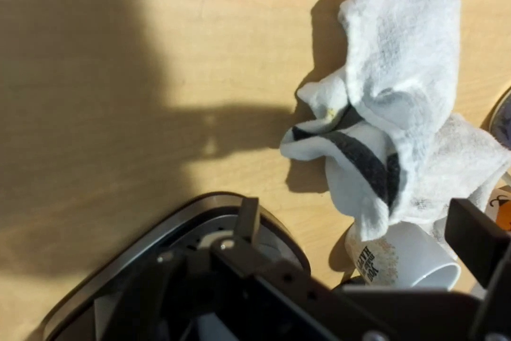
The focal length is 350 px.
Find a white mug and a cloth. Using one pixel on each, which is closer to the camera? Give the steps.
White mug: at (400, 261), depth ≈ 31.2 cm
Cloth: at (410, 159), depth ≈ 18.2 cm
Compare the depths: 18.2 < 31.2
Closer: cloth
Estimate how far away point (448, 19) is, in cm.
21.1
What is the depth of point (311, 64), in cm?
23.0
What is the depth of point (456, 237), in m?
0.150
